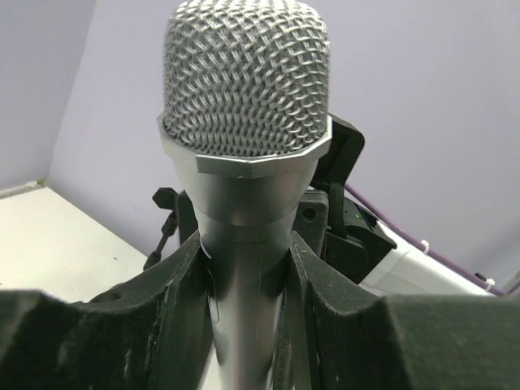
Give the distance from the end effector fingertips to the silver microphone.
(a) 17.2 cm
(b) 8.1 cm
(b)
